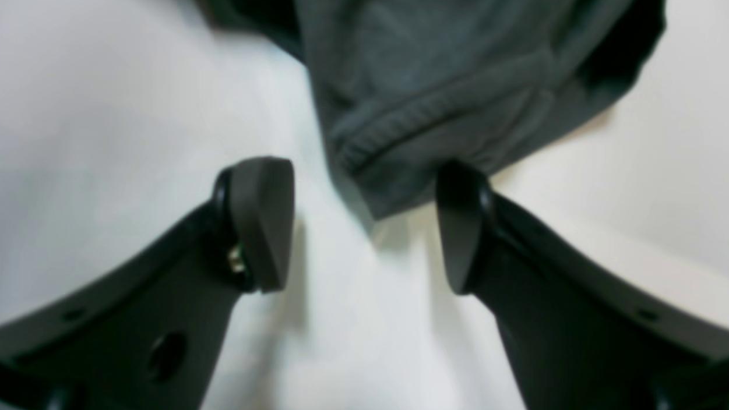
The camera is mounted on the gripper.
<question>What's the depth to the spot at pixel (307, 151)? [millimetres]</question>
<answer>About 144 mm.</answer>
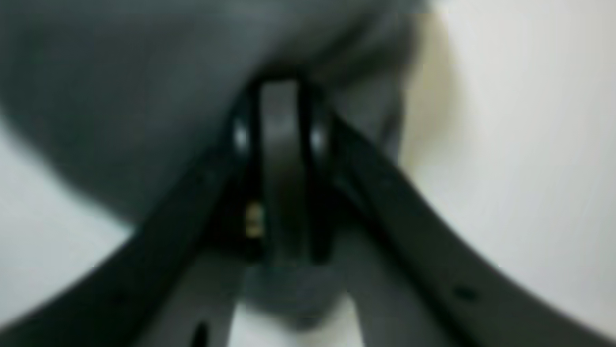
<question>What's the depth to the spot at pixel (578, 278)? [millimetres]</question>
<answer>About 206 mm.</answer>
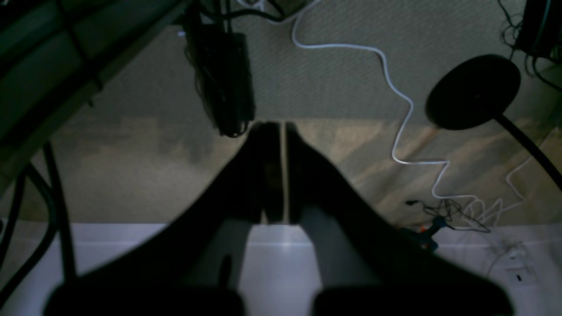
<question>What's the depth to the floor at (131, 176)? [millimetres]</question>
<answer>About 893 mm.</answer>
